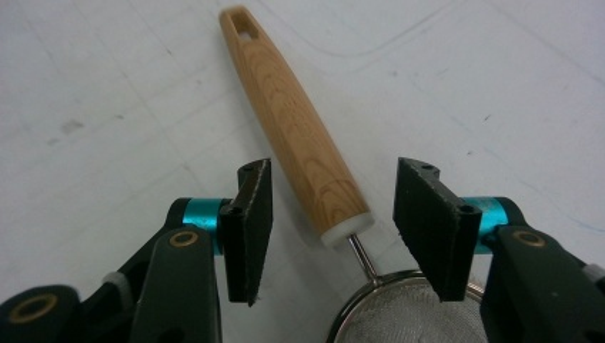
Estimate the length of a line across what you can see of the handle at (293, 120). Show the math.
Actual size ≈ 2.1 cm
Opposite edges: (268, 134), (314, 109)
Size in the image = sqrt((314 - 268)^2 + (134 - 109)^2) = 52 px
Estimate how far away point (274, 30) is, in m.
0.16
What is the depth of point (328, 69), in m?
0.15
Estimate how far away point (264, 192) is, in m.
0.09
